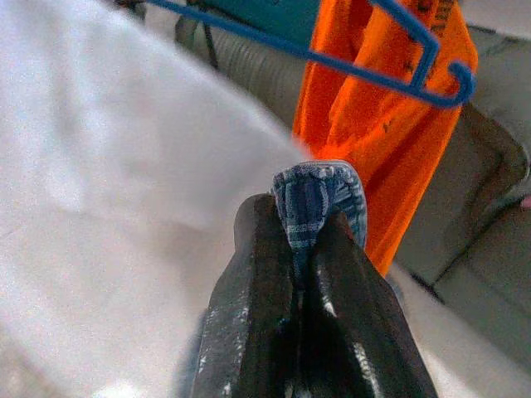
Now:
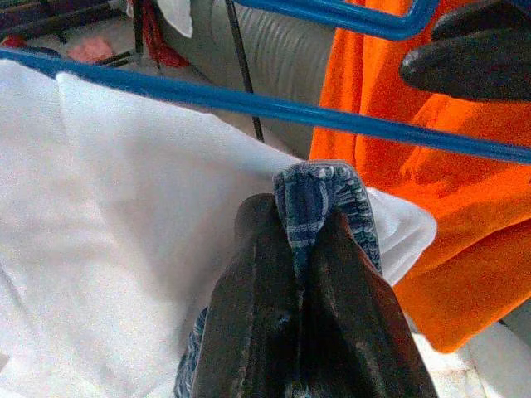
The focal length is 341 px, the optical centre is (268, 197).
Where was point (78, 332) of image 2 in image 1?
[90, 129]
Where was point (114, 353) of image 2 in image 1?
[109, 139]
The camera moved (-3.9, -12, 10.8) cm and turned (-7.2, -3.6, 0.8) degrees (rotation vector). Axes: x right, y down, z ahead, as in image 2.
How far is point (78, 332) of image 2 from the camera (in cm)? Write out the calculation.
Same point in image 1: (90, 129)
Lens distortion: small
With the camera's turn undone = (90, 129) rotated by (7.2, 3.6, -0.8) degrees = (110, 88)
Disparity in y = 88 - 332 = -244 px
Pixels from centre = 88 - 197 = -109 px
Depth = (focal length * move down - pixels from centre * move ahead) / disparity = (341 * (-12) - (-109) * 10.8) / (-244) = (-4092 - (-1177.2)) / (-244) = -2914.8 / (-244) = 11.9 cm
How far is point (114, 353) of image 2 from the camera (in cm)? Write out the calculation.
Same point in image 1: (109, 139)
Lens distortion: small
With the camera's turn undone = (109, 139) rotated by (7.2, 3.6, -0.8) degrees = (129, 98)
Disparity in y = 98 - 353 = -255 px
Pixels from centre = 98 - 197 = -99 px
Depth = (focal length * move down - pixels from centre * move ahead) / disparity = (341 * (-12) - (-99) * 10.8) / (-255) = (-4092 - (-1069.2)) / (-255) = -3022.8 / (-255) = 11.9 cm
